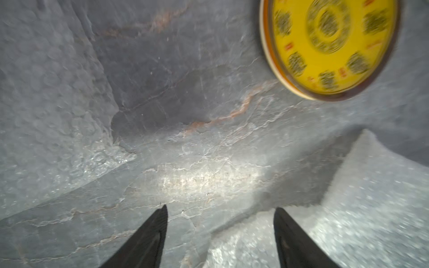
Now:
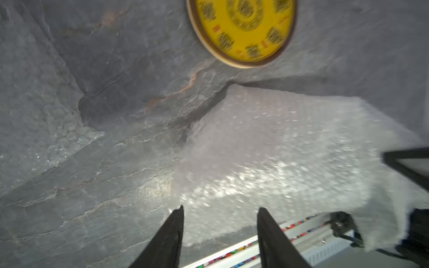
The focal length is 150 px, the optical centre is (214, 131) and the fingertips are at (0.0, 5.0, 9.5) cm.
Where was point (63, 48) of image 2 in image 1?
[103, 50]
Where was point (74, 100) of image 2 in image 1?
[107, 114]
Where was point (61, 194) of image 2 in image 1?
[78, 218]
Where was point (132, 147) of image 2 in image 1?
[163, 174]
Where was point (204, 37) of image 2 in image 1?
[272, 55]
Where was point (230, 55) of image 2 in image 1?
[300, 82]
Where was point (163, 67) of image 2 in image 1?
[214, 86]
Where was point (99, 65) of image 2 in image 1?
[142, 75]
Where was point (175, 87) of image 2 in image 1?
[224, 110]
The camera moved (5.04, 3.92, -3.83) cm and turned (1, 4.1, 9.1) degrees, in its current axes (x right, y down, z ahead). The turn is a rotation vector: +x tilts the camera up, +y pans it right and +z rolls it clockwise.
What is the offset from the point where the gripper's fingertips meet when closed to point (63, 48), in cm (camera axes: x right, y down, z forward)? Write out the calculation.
Same point in image 1: (103, 50)
Lens distortion: small
With the camera's turn undone = (103, 50) rotated by (-1, -4.1, -9.1) degrees = (74, 69)
Parallax in y = 69 − 48 = 21 px
Pixels from centre = 69 − 131 = -62 px
Depth = (focal length × move down − pixels from centre × move ahead) / parallax = (150 × 3.92 − (-62) × (-3.83)) / 21 = (588 − 237.46) / 21 = 350.54 / 21 = 16.7 cm
Right of the camera ≈ -16.9 cm
Down from the camera ≈ -8.7 cm
From the fingertips = (right, down, depth) − fingertips = (-16.9, -8.7, 16.7) − (0.0, 5.0, 9.5) = (-16.9, -13.7, 7.2) cm
Between the fingers? no
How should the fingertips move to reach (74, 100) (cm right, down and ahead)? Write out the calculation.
Same point in image 1: (107, 114)
Lens distortion: small
With the camera's turn undone = (107, 114) rotated by (-1, -4.1, -9.1) degrees = (89, 135)
Parallax in y = 135 − 100 = 35 px
Pixels from centre = 135 − 131 = 4 px
Depth = (focal length × move down − pixels from centre × move ahead) / parallax = (150 × 3.92 − 4 × (-3.83)) / 35 = (588 − (-15.32)) / 35 = 603.32 / 35 = 17.2 cm
Right of the camera ≈ -16.1 cm
Down from the camera ≈ -3.4 cm
From the fingertips = (right, down, depth) − fingertips = (-16.1, -3.4, 17.2) − (0.0, 5.0, 9.5) = (-16.1, -8.4, 7.7) cm
Between the fingers? no
